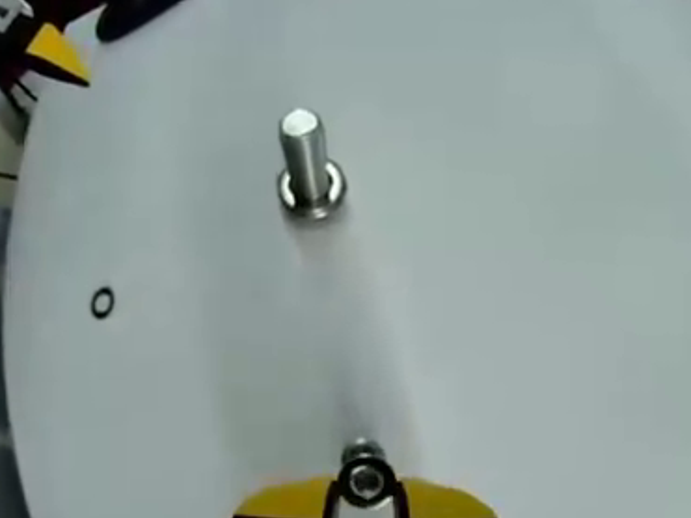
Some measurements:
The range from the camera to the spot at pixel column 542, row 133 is 0.239 metres.
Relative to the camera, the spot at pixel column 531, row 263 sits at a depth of 0.203 metres.
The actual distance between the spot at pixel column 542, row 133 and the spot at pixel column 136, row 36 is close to 0.358 metres.
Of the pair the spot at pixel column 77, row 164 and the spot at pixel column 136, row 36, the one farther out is the spot at pixel column 136, row 36.
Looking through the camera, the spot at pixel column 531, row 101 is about 0.250 metres away.
